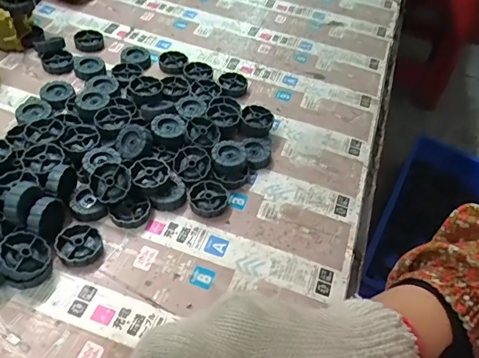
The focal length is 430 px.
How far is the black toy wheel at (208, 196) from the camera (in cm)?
43.4
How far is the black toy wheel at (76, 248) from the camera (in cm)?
38.4
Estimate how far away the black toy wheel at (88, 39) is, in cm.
58.5
